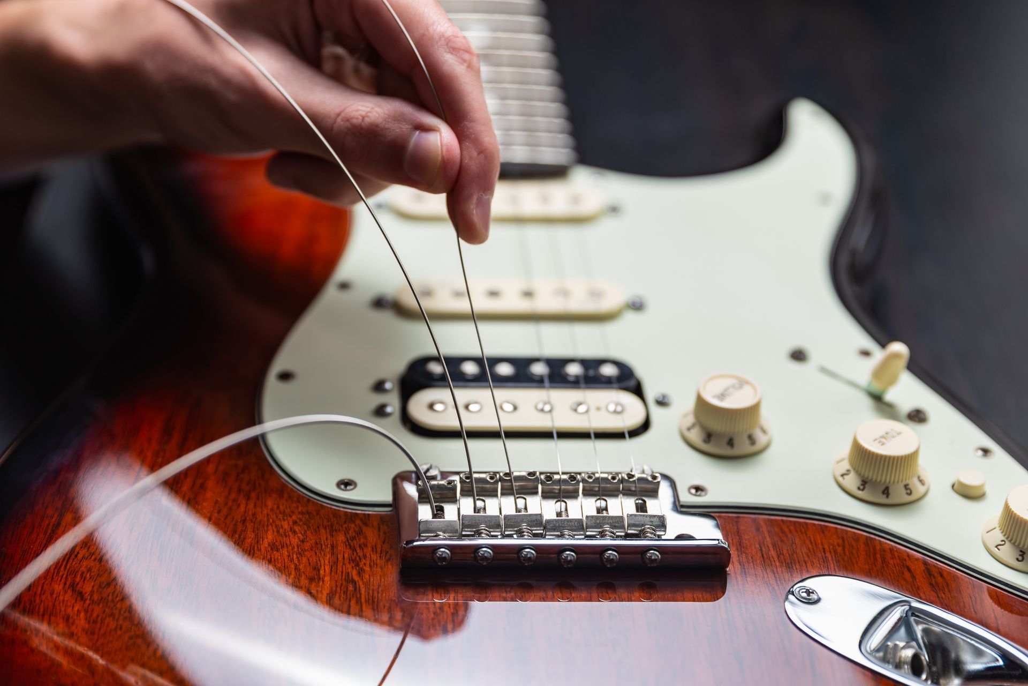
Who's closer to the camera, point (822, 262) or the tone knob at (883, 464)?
The tone knob at (883, 464).
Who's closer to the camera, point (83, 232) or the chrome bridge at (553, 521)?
The chrome bridge at (553, 521).
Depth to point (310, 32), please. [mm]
I'd say 425 mm.
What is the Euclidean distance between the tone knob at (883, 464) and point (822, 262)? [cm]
Best guess: 12.0 cm.
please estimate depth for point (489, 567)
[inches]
About 14.7 in.
